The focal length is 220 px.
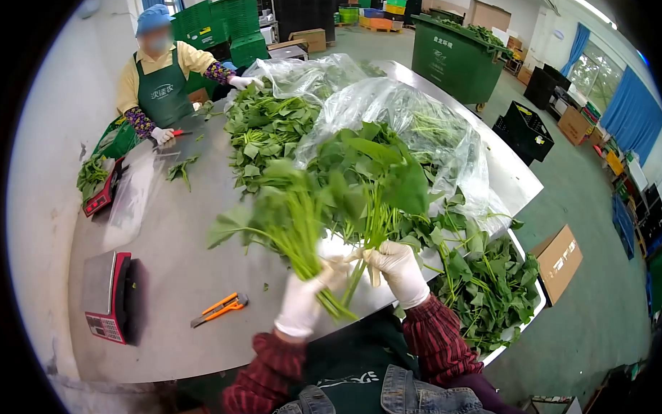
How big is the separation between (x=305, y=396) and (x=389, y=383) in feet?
0.419

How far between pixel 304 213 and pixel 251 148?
0.398m

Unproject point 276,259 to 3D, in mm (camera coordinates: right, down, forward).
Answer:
(-145, 138, 560)

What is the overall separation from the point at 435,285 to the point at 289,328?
1.779 ft

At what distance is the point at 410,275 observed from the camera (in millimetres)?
308

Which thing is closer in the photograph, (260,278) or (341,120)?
(260,278)

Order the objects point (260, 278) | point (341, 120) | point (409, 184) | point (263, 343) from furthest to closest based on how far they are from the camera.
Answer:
point (341, 120)
point (260, 278)
point (263, 343)
point (409, 184)

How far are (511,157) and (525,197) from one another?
228 mm

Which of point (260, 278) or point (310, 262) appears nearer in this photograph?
point (310, 262)

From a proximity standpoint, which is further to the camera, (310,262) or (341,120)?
(341,120)

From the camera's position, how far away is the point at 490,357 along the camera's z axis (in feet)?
1.451

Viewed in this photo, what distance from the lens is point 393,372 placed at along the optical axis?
269 millimetres

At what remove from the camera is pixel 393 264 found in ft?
1.034

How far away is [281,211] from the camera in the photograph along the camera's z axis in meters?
0.356

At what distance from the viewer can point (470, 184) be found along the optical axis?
614 mm

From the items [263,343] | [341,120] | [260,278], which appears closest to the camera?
[263,343]

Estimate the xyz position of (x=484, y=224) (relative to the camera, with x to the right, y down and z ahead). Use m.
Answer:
(0.485, 0.050, 0.580)

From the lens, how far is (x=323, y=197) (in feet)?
1.226

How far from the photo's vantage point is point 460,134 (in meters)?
0.662

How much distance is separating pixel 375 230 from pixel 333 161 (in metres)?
0.377

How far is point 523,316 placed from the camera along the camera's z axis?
490mm

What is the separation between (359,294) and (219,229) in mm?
353

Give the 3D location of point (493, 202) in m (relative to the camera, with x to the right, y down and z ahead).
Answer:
(0.559, -0.023, 0.617)
